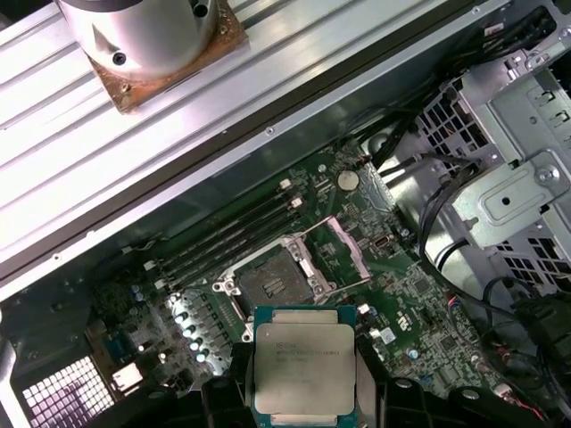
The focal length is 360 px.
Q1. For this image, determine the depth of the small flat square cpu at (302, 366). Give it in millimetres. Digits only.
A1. 149

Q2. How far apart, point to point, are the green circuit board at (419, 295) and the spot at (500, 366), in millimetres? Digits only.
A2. 98

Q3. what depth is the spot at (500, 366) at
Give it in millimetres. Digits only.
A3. 326

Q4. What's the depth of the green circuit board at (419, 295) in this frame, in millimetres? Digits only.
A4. 337

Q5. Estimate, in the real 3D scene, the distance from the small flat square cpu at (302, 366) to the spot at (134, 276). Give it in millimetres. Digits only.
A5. 245

